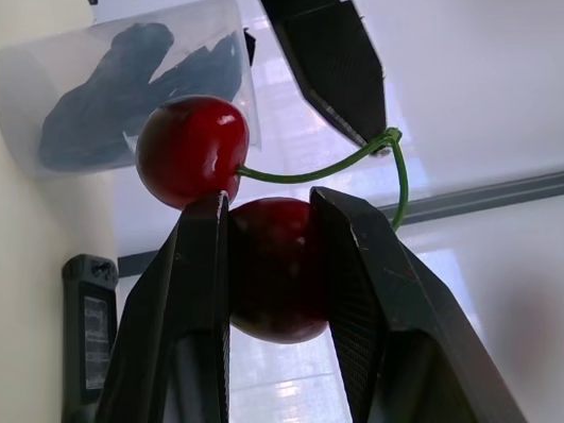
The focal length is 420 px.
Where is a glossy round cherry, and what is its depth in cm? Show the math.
Position in the image: (193, 140)
Edge pixels: (137, 161), (249, 142)
Size in pixels = sqrt((249 - 137)^2 + (161 - 142)^2) = 114 px
Real size: about 3.0 cm
Distance from the camera = focal length * real size / size in pixels = 420 * 3.0 / 114 = 11.1 cm
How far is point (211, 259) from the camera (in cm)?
6.9
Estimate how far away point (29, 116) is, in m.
0.41
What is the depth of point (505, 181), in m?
0.79
